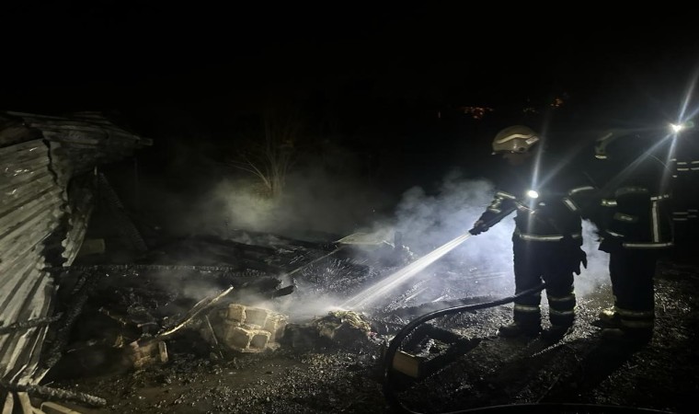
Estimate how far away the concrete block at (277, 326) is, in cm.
443.4
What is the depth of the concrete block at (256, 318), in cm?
442.6
